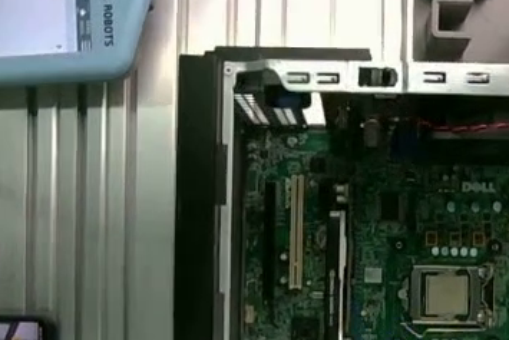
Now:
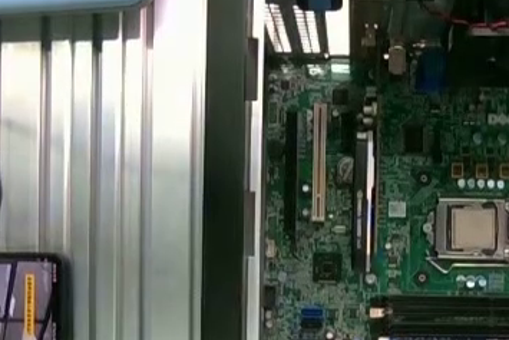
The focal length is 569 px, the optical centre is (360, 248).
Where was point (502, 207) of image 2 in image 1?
[475, 273]
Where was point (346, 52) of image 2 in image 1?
[323, 124]
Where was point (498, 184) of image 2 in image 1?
[471, 252]
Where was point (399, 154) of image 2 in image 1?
[375, 221]
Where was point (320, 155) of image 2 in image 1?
[297, 225]
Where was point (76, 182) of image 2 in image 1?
[62, 247]
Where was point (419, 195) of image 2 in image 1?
[394, 262]
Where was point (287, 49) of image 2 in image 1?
[265, 122]
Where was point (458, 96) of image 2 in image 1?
[432, 165]
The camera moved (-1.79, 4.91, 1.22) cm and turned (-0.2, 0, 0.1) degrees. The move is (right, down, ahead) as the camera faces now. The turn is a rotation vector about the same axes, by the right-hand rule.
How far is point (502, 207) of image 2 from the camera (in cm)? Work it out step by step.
Match in image 1: (475, 273)
Lens distortion: small
With the camera's turn undone = (475, 273) rotated by (0.2, 0, -0.1) degrees = (475, 271)
Disparity in y = 271 - 207 = 64 px
Pixels from centre = 271 - 248 = 23 px
Depth = (focal length * move down - pixels from centre * move ahead) / disparity = (569 * 4.91 - 23 * 1.22) / 64 = (2793.79 - 28.06) / 64 = 2765.73 / 64 = 43.2 cm
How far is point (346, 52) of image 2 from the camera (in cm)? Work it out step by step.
Match in image 1: (323, 124)
Lens distortion: small
With the camera's turn undone = (323, 124) rotated by (0.2, 0, -0.1) degrees = (323, 122)
Disparity in y = 122 - 52 = 70 px
Pixels from centre = 122 - 248 = -126 px
Depth = (focal length * move down - pixels from centre * move ahead) / disparity = (569 * 4.91 - (-126) * 1.22) / 70 = (2793.79 - (-153.72)) / 70 = 2947.51 / 70 = 42.1 cm
